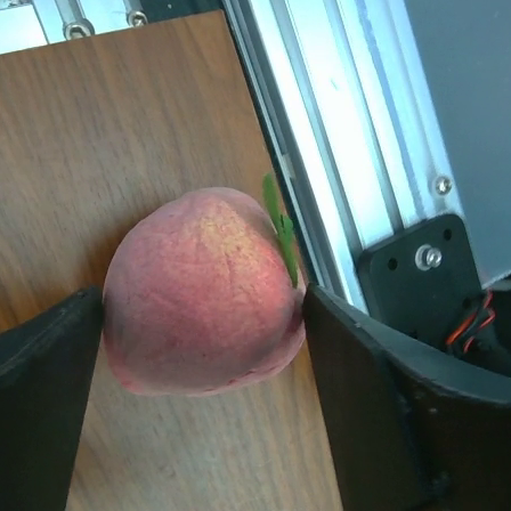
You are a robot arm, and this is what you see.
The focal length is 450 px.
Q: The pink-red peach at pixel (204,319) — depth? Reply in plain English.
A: Roughly 5.2 inches from the viewpoint.
